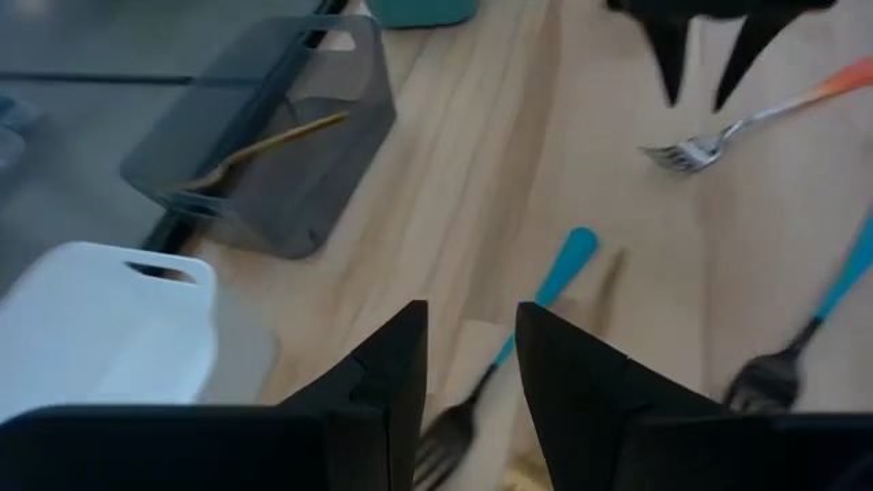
Side of the gripper the blue handle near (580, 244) is on (as seen in the image): right
To reach the grey bin near (277, 83), the blue handle would have to move horizontally in the image, toward the left.
the on-screen vertical direction for getting the blue handle to the grey bin near (277, 83) is up
toward the grey bin near (277, 83), the camera-relative depth direction for the blue handle: farther
